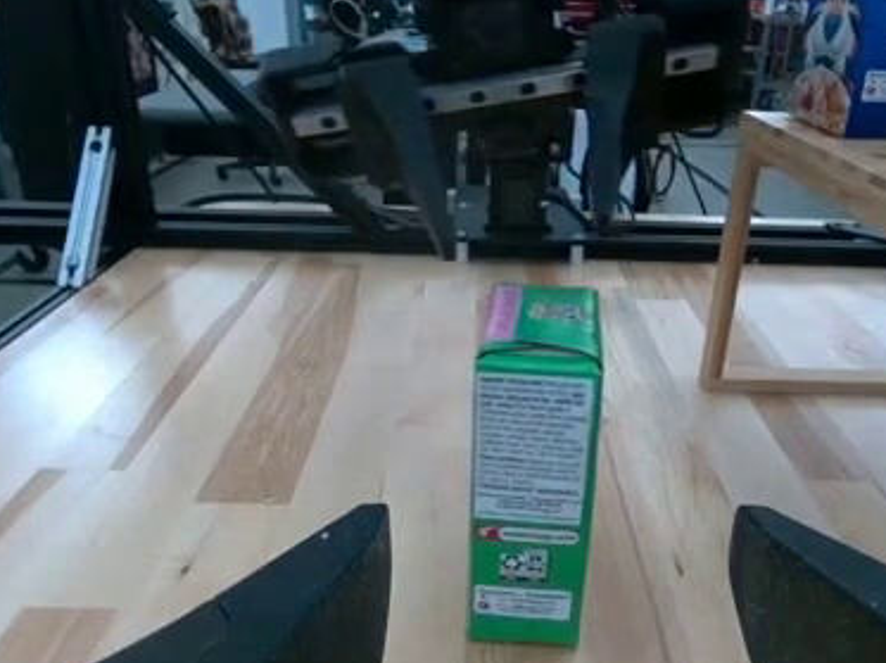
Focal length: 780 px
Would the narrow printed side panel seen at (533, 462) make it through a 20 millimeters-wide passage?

No

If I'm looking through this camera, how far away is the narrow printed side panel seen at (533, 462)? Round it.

Approximately 10 inches

